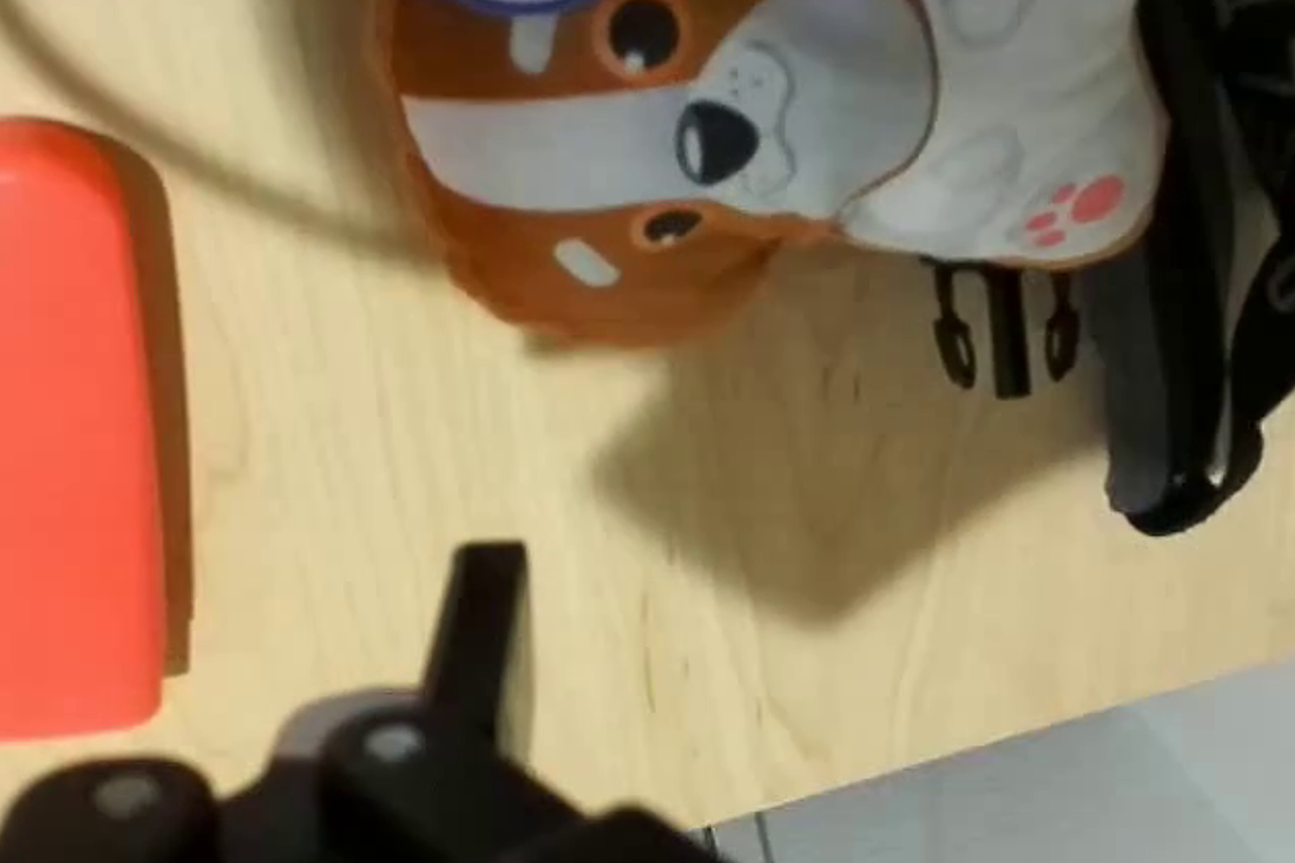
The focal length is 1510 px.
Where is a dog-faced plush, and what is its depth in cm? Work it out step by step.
Position in the image: (852, 72)
Edges: (383, 27), (1133, 27)
Size in pixels = 1133 - 383 = 750 px
Physical size ≈ 11.2 cm
Depth = focal length × physical size / size in pixels = 1510 × 11.2 / 750 = 22.5 cm
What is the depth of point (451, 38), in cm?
20.9
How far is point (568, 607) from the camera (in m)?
0.33
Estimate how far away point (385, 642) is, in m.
0.32
